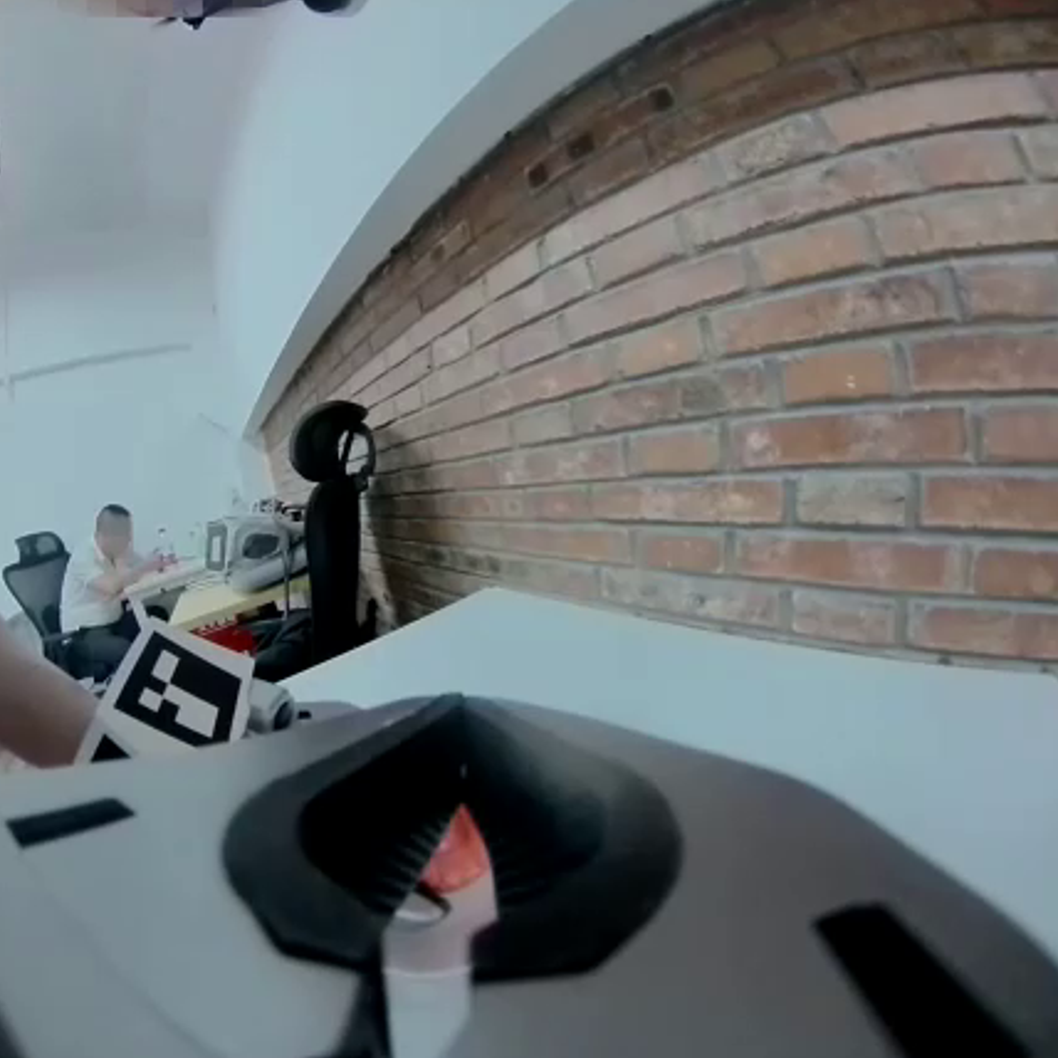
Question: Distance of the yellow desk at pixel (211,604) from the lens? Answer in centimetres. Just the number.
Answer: 98.9

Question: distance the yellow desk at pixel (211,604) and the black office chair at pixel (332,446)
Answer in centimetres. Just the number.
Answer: 72.4

